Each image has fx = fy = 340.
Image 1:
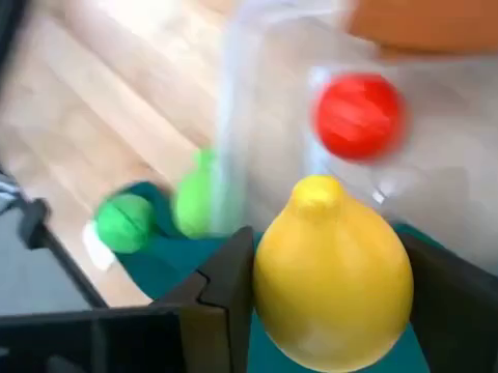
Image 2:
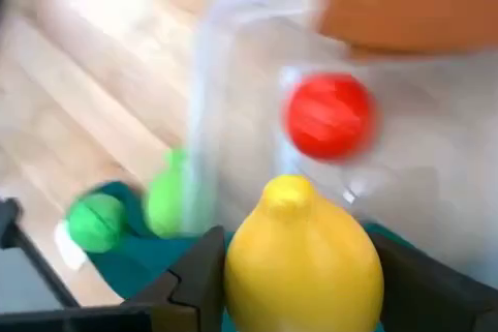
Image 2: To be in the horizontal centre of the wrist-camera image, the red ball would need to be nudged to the left.
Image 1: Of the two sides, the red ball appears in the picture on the right.
